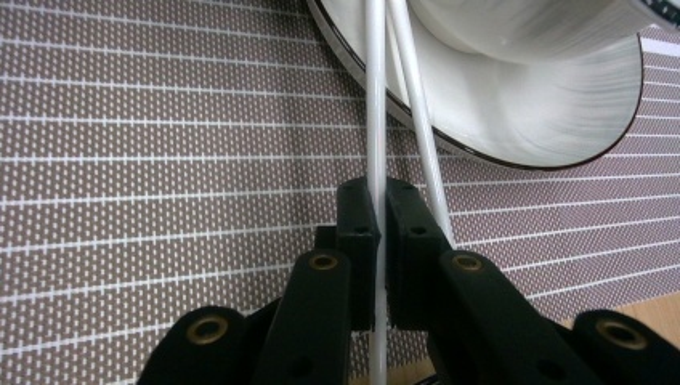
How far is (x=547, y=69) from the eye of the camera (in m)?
0.178

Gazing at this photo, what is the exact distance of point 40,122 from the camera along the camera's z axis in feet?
0.337

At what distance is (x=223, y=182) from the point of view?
11.7 cm

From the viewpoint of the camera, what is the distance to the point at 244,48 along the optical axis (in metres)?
0.133

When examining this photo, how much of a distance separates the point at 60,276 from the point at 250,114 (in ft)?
0.245

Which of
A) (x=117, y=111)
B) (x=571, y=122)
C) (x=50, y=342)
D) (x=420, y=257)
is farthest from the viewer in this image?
(x=571, y=122)

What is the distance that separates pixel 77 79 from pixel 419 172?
124 mm

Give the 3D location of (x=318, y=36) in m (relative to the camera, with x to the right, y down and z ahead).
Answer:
(-0.009, -0.066, 0.146)

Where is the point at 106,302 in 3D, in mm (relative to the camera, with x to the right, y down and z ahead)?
(-65, 31, 96)

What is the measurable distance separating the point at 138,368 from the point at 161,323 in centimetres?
1.2

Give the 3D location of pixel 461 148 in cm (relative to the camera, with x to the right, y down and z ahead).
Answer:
(4.0, -1.4, 11.4)

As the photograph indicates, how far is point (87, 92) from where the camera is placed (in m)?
0.109

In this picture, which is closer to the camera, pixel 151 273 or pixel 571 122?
pixel 151 273

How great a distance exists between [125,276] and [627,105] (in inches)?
8.23

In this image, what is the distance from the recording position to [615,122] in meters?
0.152

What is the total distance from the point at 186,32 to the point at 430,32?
0.103m

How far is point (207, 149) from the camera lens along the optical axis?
4.62 inches

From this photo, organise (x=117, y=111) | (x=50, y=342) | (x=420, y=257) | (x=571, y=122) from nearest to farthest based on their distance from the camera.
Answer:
(x=420, y=257) < (x=50, y=342) < (x=117, y=111) < (x=571, y=122)

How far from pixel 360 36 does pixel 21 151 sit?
121 mm

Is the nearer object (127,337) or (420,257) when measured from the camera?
(420,257)

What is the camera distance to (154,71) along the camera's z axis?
0.118 m

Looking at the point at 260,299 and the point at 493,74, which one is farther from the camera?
the point at 493,74

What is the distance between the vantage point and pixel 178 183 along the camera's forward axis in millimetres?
111
